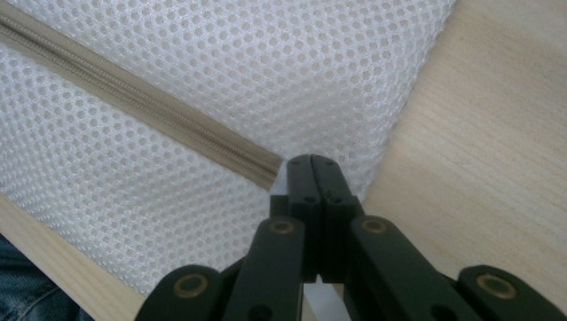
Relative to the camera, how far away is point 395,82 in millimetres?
107

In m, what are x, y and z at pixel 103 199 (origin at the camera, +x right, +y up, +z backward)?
(-0.078, -0.017, -0.125)

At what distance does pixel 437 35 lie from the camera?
10.6cm

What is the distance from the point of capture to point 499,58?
10.2cm

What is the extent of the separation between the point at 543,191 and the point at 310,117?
8.4 centimetres

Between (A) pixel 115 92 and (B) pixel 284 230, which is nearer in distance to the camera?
(B) pixel 284 230

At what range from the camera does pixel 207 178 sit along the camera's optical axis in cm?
11.8

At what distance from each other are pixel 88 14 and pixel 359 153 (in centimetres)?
12.5

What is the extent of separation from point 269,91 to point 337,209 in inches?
2.35

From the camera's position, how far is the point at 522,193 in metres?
0.10

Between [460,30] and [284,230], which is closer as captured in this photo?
[284,230]

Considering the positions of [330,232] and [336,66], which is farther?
[336,66]

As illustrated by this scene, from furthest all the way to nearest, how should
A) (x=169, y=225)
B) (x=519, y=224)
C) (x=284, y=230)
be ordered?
(x=169, y=225) > (x=519, y=224) > (x=284, y=230)

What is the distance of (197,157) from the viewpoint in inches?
4.64

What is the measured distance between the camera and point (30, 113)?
0.12 meters

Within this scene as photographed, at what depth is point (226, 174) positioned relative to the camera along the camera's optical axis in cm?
11.4

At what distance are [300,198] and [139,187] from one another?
8.1 cm

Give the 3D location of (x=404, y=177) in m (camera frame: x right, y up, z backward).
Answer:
(0.045, -0.006, -0.108)

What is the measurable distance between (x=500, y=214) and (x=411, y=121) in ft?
0.15

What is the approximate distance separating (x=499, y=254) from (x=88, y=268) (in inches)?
6.63

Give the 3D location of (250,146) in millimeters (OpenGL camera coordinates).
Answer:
(-13, 6, -117)

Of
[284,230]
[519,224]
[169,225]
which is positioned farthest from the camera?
[169,225]

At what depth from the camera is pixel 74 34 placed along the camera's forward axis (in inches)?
4.95
